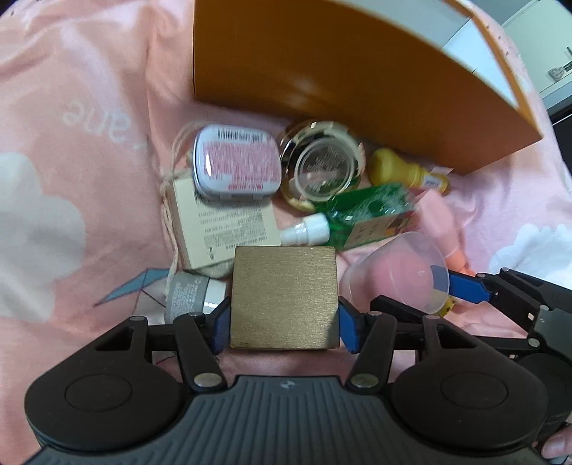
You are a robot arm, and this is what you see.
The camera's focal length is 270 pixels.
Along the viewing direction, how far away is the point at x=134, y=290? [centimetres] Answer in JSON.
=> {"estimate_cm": 13.5}
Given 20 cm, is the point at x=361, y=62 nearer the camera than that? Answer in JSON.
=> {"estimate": true}
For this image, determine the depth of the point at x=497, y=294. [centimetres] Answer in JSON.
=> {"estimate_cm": 14.0}
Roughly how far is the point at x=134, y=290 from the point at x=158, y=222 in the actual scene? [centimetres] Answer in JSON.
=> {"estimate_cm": 4.3}
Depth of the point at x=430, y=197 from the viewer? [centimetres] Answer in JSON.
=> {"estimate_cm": 21.7}
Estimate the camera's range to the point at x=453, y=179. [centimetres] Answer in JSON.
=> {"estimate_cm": 24.7}
